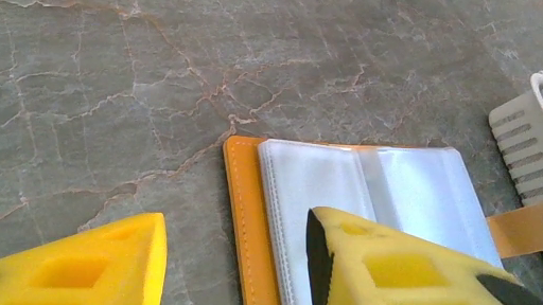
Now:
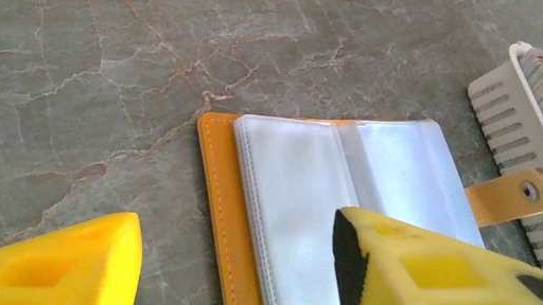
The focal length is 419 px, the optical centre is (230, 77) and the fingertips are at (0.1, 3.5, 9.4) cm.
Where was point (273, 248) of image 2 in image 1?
[295, 270]
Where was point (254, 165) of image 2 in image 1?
[277, 188]
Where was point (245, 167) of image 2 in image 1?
[269, 190]
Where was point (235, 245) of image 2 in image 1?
[258, 266]
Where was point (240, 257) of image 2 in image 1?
[263, 279]
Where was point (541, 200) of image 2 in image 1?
out of view
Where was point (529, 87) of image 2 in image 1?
out of view
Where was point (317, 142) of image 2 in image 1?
[338, 167]
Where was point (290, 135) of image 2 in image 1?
[312, 159]
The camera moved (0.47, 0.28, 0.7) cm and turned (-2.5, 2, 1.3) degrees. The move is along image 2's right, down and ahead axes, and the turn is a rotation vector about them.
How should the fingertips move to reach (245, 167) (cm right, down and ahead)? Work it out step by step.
Match in image 1: (269, 190)
Lens distortion: small
With the camera's turn undone = (269, 190) rotated by (2.5, -2, -1.3) degrees = (256, 170)
Shift in x = 256 - 245 = 11 px
Pixels from centre = 256 - 230 = 26 px
Depth = (focal length * move right - pixels from centre * move ahead) / shift = (419 * 0.47 - 26 * 0.7) / 11 = (196.93 - 18.2) / 11 = 178.73 / 11 = 16.2 cm
Right of the camera = (x - centre x) * depth / focal length = (245 - 230) * 16.2 / 419 = 0.6 cm
Down from the camera = (y - centre y) * depth / focal length = (167 - 77) * 16.2 / 419 = 3.5 cm
Offset = (right, down, depth) - fingertips = (0.6, 3.5, 16.2) - (0.1, 3.5, 9.4) = (0.5, 0.0, 6.8) cm
Is that point where the fingertips would close? no
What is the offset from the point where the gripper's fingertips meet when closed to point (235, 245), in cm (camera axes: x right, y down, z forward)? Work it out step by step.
Match in image 1: (258, 266)
Lens distortion: small
With the camera's turn undone = (258, 266) rotated by (2.5, -2, -1.3) degrees = (247, 244)
Shift in x = 247 - 235 = 12 px
Pixels from centre = 247 - 230 = 17 px
Depth = (focal length * move right - pixels from centre * move ahead) / shift = (419 * 0.47 - 17 * 0.7) / 12 = (196.93 - 11.9) / 12 = 185.03 / 12 = 15.4 cm
Right of the camera = (x - centre x) * depth / focal length = (235 - 230) * 15.4 / 419 = 0.2 cm
Down from the camera = (y - centre y) * depth / focal length = (245 - 77) * 15.4 / 419 = 6.2 cm
Offset = (right, down, depth) - fingertips = (0.2, 6.2, 15.4) - (0.1, 3.5, 9.4) = (0.1, 2.7, 6.0) cm
Is that point where the fingertips would close? no
